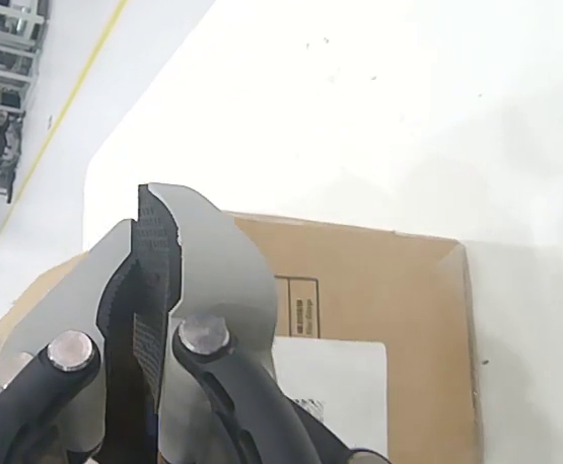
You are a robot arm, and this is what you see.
- Give me the range from the camera to the surface at (297, 148).
A. 0.403 meters B. 0.572 meters
- A
- distance camera the surface at (359, 328)
A. 0.467 meters B. 0.226 meters
- B
- What's the camera's distance to the surface at (372, 131)?
A. 0.192 meters B. 0.345 meters C. 0.618 meters
- B
- The surface at (181, 349): more than 0.05 meters from the lens or not?
A. No B. Yes
- B
- What is the distance between the camera and the surface at (117, 185)?
A. 1.609 meters B. 3.513 meters C. 0.737 meters
- C
